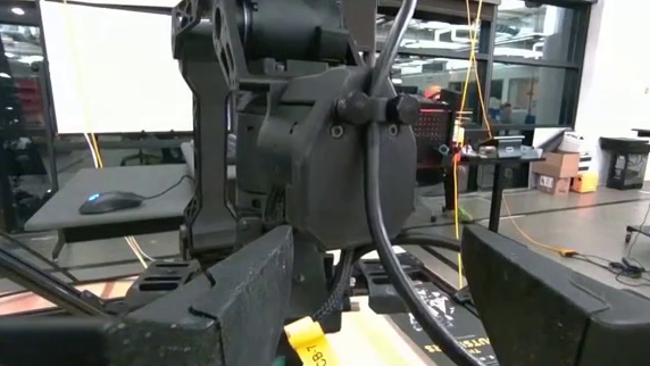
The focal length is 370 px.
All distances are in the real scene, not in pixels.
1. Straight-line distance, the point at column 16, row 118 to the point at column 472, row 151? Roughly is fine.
It's about 3.4 m.
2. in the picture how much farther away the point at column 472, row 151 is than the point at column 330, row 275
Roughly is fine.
by 2.4 m
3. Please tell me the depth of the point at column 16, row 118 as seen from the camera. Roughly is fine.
About 2.8 m.
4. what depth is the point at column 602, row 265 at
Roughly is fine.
Somewhere near 2.6 m.
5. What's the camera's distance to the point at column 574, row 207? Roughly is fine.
I'd say 3.9 m.
